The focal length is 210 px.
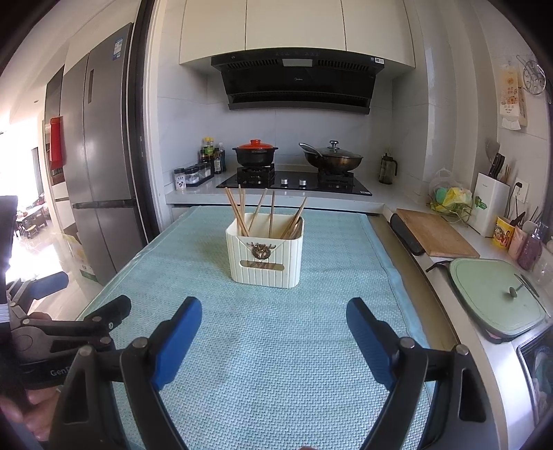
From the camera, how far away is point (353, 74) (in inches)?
32.98

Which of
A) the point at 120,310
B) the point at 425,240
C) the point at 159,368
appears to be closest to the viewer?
the point at 159,368

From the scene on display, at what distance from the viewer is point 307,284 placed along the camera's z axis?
1.562 ft

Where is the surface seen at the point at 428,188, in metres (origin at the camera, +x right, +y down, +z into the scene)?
(0.745, -0.247, 0.799)

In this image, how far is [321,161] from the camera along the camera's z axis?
3.134ft

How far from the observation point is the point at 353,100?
992mm

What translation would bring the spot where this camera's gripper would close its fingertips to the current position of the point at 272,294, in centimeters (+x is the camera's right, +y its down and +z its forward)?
(-0.3, 8.0, 31.8)

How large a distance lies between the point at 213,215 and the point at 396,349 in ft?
2.71

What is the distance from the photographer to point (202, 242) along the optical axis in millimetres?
646

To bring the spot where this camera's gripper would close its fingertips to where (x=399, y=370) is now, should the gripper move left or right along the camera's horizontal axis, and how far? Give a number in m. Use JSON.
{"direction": "right", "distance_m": 0.048}

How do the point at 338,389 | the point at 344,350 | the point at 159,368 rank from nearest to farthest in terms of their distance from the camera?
the point at 159,368 < the point at 338,389 < the point at 344,350

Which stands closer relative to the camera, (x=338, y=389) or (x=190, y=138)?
(x=338, y=389)

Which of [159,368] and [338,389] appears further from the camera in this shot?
[338,389]

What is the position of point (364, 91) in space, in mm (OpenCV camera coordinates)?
(518, -837, 909)

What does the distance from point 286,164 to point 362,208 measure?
27.42 inches

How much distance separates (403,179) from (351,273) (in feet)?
2.79

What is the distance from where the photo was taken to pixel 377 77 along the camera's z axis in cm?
94.9

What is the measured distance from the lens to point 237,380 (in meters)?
0.27

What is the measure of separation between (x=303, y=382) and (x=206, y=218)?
689 millimetres

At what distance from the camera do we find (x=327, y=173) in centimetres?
102.0

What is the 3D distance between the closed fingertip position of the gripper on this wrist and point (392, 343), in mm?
76

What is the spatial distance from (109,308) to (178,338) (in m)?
0.08

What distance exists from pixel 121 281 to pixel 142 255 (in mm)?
125

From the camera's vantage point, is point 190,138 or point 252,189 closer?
point 252,189

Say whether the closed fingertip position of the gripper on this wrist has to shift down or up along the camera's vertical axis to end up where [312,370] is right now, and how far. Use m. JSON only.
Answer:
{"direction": "down", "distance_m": 0.170}

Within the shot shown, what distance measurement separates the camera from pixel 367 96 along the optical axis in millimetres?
923

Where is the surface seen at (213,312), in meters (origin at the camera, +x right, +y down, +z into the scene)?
(-0.120, 0.146, 0.400)
